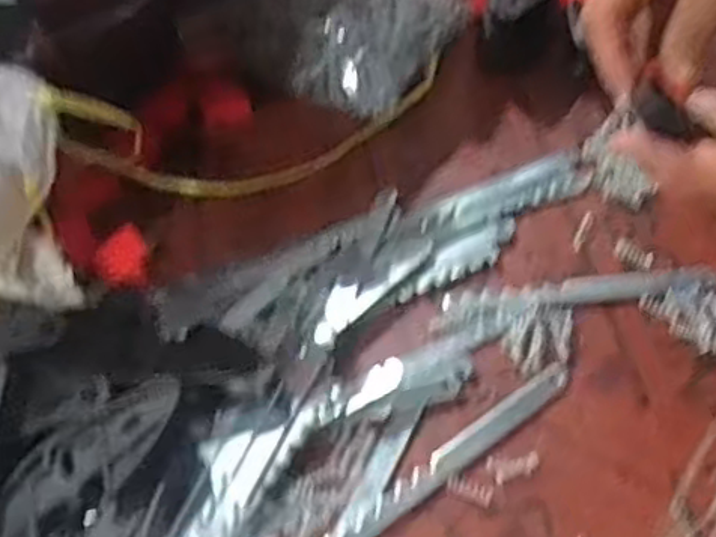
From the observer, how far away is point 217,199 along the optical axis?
22.39 inches

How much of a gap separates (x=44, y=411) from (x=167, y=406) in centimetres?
5.4

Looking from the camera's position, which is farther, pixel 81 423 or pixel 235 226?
pixel 235 226

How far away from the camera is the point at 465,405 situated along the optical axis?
458 millimetres

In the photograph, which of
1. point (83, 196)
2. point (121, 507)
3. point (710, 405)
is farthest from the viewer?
point (83, 196)

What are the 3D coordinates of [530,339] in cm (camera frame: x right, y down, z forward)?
(8.9, 3.7, 47.6)

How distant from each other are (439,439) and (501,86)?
26.6 centimetres

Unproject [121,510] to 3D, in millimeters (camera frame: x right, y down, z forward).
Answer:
(-101, 104, 404)

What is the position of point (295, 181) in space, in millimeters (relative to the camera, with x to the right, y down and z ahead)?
(-39, -54, 576)

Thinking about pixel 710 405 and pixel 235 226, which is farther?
pixel 235 226

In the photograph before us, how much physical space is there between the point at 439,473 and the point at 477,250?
0.443 ft

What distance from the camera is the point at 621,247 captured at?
509mm

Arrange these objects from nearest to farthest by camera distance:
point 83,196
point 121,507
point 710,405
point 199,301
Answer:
point 121,507 → point 710,405 → point 199,301 → point 83,196

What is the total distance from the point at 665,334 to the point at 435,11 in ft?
0.918

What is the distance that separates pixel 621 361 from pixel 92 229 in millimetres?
307

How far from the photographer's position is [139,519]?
0.403 metres

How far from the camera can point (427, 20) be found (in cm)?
62.0

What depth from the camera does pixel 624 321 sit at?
0.481 meters

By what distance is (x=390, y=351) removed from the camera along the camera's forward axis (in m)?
0.477

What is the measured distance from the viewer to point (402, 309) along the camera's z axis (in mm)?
501

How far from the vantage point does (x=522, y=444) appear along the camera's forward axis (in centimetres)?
44.2

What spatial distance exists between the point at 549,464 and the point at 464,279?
0.118 meters

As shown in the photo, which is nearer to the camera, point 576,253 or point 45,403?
point 45,403
